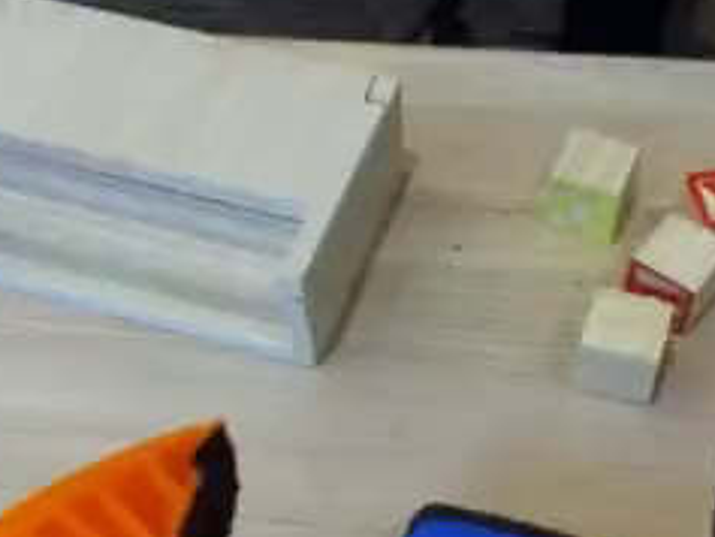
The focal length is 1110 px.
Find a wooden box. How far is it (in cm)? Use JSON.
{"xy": [119, 164], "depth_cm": 41.6}
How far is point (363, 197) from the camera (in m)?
0.434
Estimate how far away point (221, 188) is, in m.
0.409
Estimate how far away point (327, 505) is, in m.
0.400
